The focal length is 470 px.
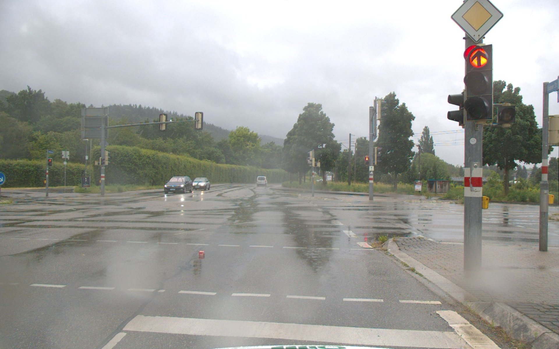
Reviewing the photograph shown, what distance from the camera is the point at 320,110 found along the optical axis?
181ft

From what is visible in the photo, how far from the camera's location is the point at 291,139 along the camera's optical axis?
6427 centimetres

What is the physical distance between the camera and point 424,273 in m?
7.27

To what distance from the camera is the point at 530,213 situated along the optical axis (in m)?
20.9

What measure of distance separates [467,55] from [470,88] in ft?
1.96

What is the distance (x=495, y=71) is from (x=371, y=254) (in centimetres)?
384

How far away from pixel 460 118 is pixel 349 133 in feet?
187

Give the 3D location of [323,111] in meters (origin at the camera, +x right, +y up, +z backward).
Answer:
(4.49, 6.46, -53.24)

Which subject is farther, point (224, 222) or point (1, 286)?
point (224, 222)

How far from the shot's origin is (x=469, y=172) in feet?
25.0

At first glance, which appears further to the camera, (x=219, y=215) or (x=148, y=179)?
(x=148, y=179)

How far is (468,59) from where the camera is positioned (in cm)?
727

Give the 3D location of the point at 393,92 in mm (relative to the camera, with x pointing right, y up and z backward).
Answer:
(10441, 7270, -45018)

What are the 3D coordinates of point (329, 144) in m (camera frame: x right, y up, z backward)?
(5.32, 3.05, -55.02)

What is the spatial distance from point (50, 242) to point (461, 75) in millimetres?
8808

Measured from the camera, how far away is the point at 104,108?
38.2 metres

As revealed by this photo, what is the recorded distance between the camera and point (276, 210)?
1980 centimetres

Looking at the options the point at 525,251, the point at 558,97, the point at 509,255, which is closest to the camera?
the point at 509,255

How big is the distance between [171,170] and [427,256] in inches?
2079

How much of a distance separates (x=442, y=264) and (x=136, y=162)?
45.3m

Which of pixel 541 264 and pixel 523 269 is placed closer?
pixel 523 269

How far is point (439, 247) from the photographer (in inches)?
392

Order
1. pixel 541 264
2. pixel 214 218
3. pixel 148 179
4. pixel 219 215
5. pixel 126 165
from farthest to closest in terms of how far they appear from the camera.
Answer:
pixel 148 179 > pixel 126 165 > pixel 219 215 > pixel 214 218 > pixel 541 264
